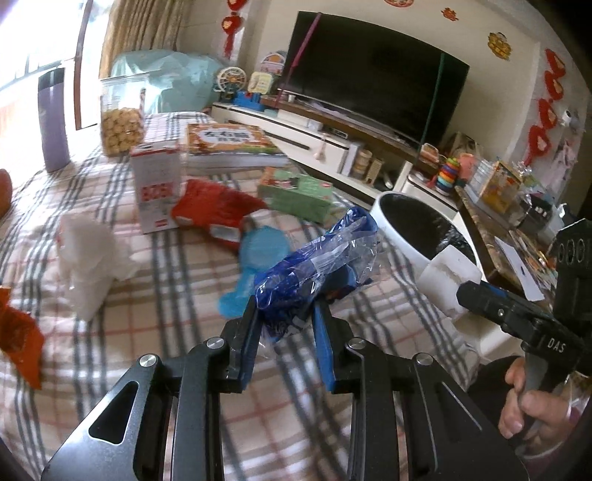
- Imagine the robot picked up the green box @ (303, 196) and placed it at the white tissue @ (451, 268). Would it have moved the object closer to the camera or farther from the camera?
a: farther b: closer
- b: closer
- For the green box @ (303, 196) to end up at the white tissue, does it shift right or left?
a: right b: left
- a: right
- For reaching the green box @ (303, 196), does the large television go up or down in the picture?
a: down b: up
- a: down
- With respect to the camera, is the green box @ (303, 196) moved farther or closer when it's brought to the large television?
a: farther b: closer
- a: farther
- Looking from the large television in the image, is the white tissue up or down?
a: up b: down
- b: down
